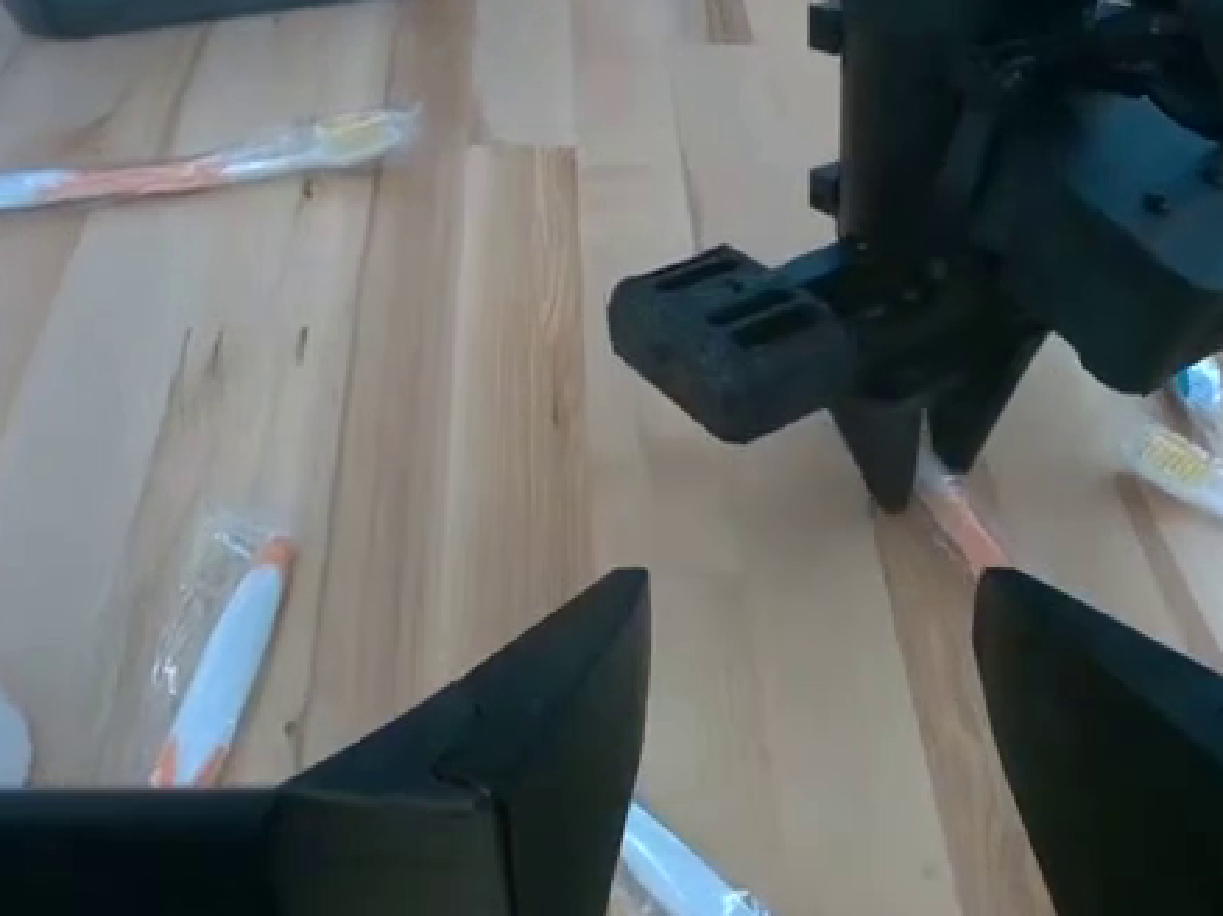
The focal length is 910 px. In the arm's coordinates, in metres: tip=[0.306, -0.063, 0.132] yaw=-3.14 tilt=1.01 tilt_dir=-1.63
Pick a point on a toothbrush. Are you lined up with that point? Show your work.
Toothbrush: at (191, 761)
Going straight down, the gripper lands at: (733, 877)
Error right in the image ≈ -0.134 m
Error up in the image ≈ 0.021 m
Image right, in the arm's axes = (cos(yaw), sin(yaw)) = (cos(-3.14), sin(-3.14)) = (-1.000, -0.002)
Image up, in the arm's axes = (-sin(yaw), cos(yaw)) = (0.002, -1.000)
Move = error right · image right + error up · image up = -0.134 · (-1.000, -0.002) + 0.021 · (0.002, -1.000) = (0.134, -0.021) m
Target = tip + move = (0.306, -0.063) + (0.134, -0.021) = (0.440, -0.084) m
Length of the move = √(0.134² + (-0.021)²) = 0.136 m
Lined up (within 0.02 m)? 0.136 ≥ 0.02, so no
